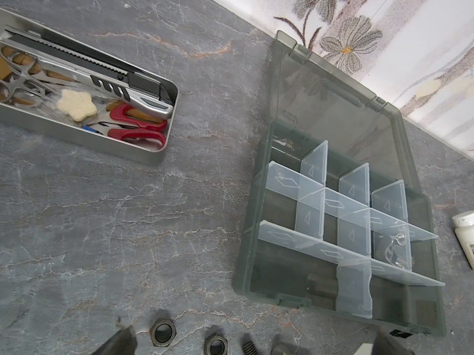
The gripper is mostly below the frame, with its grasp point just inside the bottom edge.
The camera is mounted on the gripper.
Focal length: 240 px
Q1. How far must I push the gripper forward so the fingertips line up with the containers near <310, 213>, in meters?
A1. 0.190

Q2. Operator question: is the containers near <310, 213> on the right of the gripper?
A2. yes

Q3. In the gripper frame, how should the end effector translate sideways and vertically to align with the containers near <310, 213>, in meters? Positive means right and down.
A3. 0.072, 0.049

